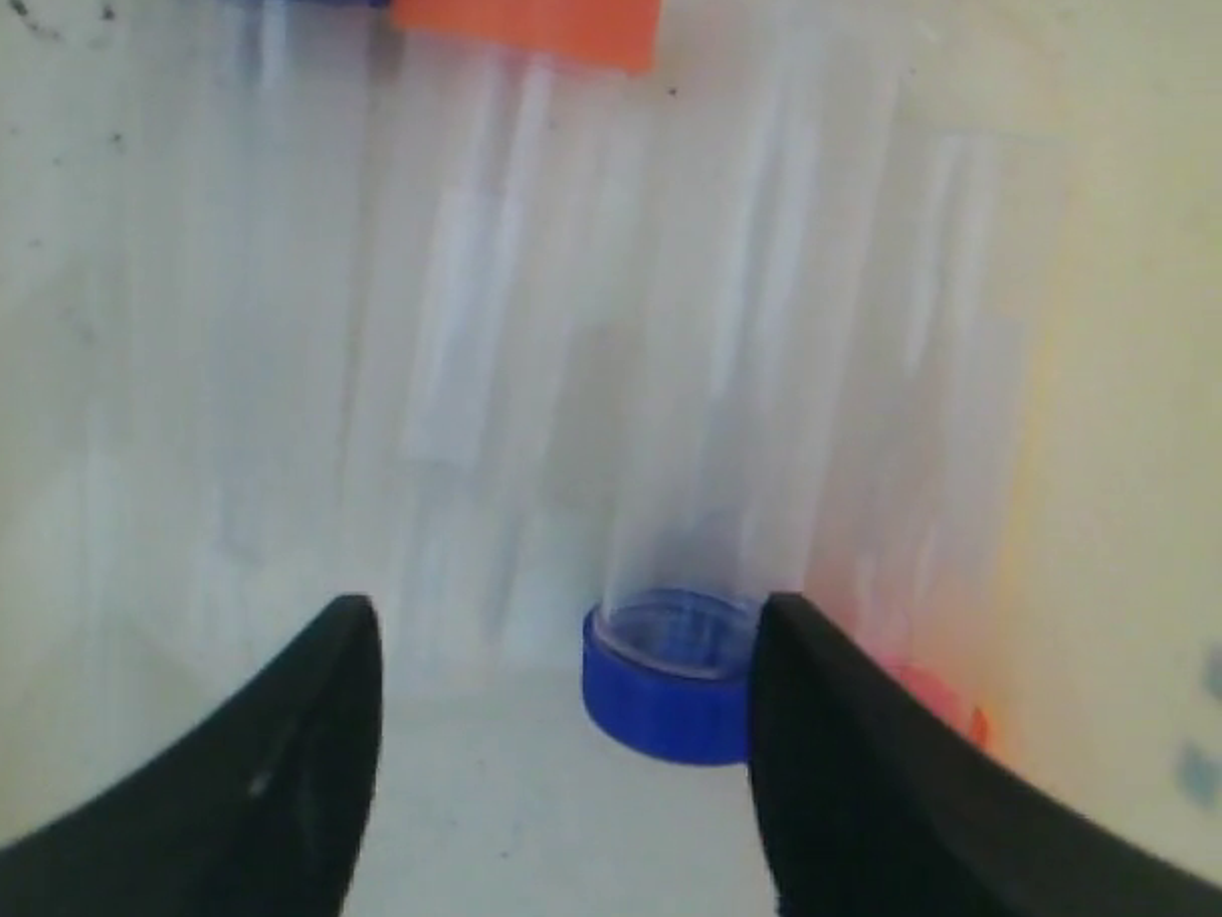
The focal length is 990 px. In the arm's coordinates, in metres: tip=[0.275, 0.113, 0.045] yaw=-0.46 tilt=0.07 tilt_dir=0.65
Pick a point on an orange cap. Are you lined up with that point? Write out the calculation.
Orange cap: at (529, 9)
Spot straight below the gripper: (560, 517)
Error right in the image ≈ -0.006 m
Error up in the image ≈ 0.076 m
Image right, in the arm's axes = (cos(yaw), sin(yaw)) = (cos(-0.46), sin(-0.46)) = (0.896, -0.444)
Image up, in the arm's axes = (-sin(yaw), cos(yaw)) = (0.444, 0.896)
Move = error right · image right + error up · image up = -0.006 · (0.896, -0.444) + 0.076 · (0.444, 0.896) = (0.028, 0.071) m
New position = tip + move = (0.275, 0.113) + (0.028, 0.071) = (0.303, 0.184) m
Length of the move = √(0.028² + 0.071²) = 0.076 m
Lined up (within 0.02 m)? 0.076 ≥ 0.02, so no
